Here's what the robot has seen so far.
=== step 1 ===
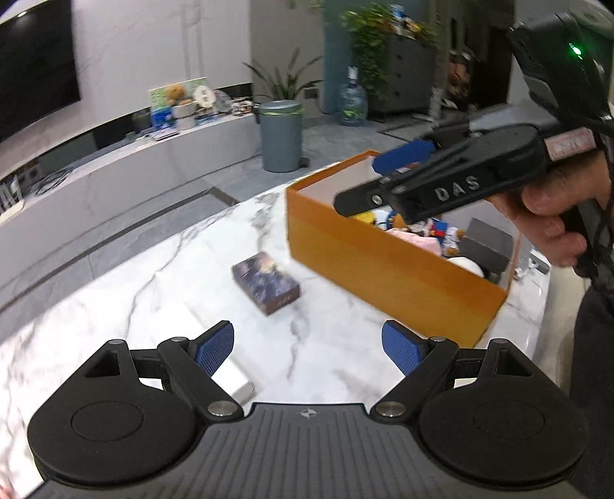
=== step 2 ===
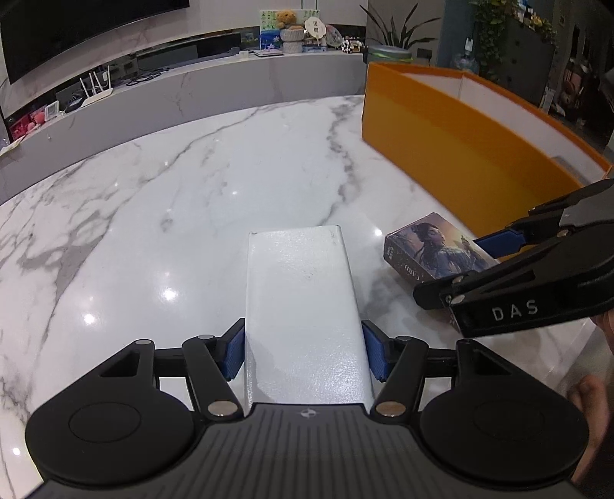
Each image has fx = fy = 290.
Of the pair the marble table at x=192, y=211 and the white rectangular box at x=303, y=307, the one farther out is the marble table.
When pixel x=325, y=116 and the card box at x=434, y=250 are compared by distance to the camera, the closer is the card box at x=434, y=250.
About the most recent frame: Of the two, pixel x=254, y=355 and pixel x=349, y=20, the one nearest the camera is pixel x=254, y=355.
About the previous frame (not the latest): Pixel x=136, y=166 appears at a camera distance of one thousand one hundred ninety-four millimetres.
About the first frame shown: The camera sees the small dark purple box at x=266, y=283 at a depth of three hundred twenty millimetres.
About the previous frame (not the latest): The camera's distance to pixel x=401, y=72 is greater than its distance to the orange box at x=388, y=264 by one thousand eight hundred forty-six millimetres.
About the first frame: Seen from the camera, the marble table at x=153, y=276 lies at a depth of three hundred sixty millimetres.
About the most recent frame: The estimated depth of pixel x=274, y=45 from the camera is one thousand three hundred seven millimetres.
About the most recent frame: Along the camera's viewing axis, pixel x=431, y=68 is three hundred seven millimetres out.
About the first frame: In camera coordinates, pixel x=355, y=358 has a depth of two hundred seventy millimetres.
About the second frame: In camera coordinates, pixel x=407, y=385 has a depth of sixty-nine millimetres.
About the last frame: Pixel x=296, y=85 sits one thousand three hundred eighty-eight millimetres from the camera.
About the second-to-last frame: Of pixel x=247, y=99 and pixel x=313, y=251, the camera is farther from pixel x=247, y=99.
